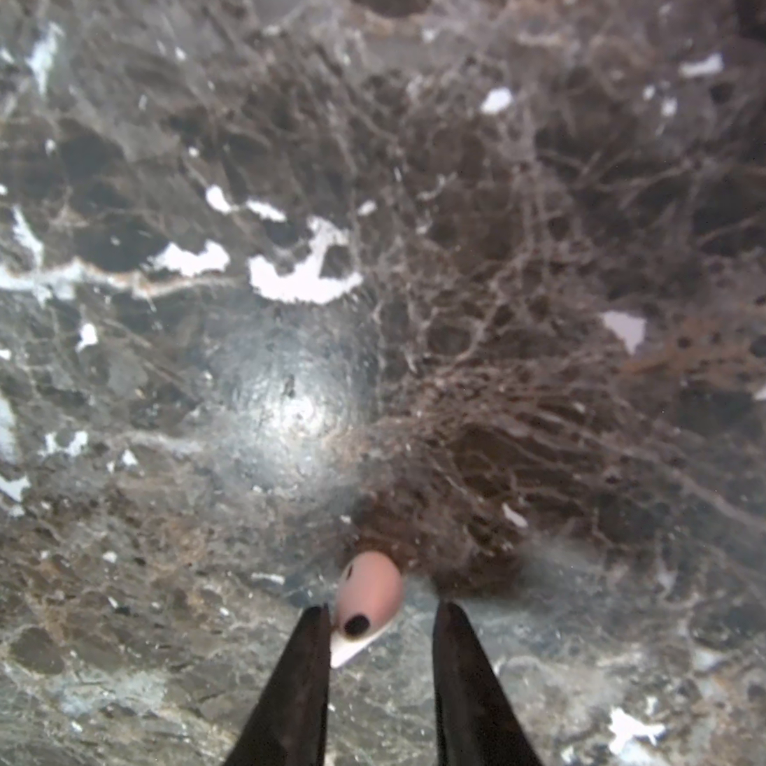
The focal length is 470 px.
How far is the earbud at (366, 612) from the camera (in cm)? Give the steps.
Real size ≈ 1.2 cm
Opposite edges: (335, 604), (393, 619)
Apparent size = √((393 − 335)² + (619 − 604)²) = 60 px
Depth = focal length × real size / apparent size = 470 × 1.2 / 60 = 9.4 cm
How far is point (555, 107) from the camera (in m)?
0.073
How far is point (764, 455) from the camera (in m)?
0.084
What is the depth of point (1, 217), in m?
0.093
